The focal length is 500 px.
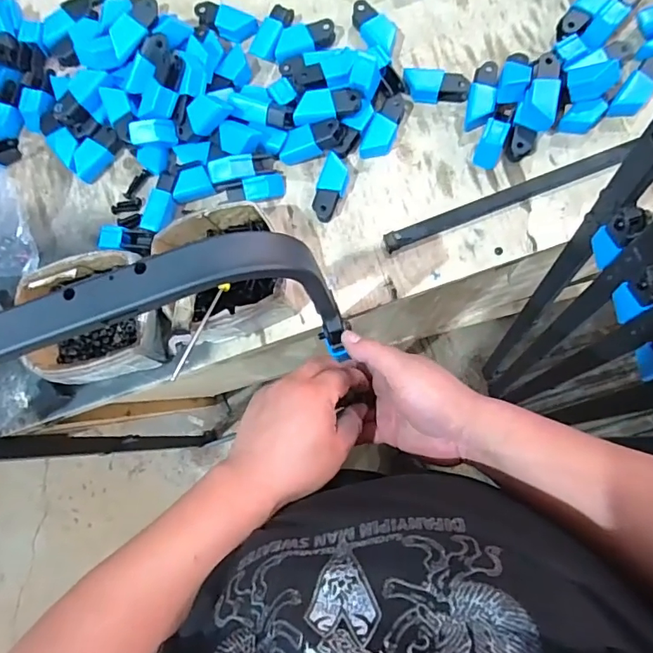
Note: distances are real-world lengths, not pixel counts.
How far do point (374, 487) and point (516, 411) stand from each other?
0.124 metres

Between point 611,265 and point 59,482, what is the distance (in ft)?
4.931

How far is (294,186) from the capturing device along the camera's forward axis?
0.675 m

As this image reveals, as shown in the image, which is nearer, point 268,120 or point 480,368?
point 268,120

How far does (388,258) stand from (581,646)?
1.568 feet

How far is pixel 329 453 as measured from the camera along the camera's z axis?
1.306 feet

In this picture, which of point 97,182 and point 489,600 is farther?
point 97,182

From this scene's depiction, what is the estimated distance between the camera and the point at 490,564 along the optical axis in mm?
271

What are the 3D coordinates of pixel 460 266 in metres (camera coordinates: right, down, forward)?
(0.172, -0.077, 0.637)

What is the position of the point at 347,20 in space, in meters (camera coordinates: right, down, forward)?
(0.029, -0.437, 0.709)

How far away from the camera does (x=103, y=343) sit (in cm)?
65.2

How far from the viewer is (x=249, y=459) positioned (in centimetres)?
38.0

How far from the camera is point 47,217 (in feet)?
2.285

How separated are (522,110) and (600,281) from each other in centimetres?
23.9

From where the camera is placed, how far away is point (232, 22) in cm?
70.0

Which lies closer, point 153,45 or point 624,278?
point 624,278

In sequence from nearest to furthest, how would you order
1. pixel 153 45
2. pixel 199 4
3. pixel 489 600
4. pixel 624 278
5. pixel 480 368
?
pixel 489 600, pixel 624 278, pixel 153 45, pixel 199 4, pixel 480 368

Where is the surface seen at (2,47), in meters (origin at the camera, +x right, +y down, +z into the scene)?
(-0.454, -0.390, 0.694)

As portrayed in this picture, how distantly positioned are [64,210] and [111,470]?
0.955 m

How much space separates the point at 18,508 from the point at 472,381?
1.349 metres

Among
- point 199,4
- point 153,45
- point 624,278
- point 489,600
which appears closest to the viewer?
point 489,600

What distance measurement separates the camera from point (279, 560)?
303 mm

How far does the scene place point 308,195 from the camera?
0.666 meters
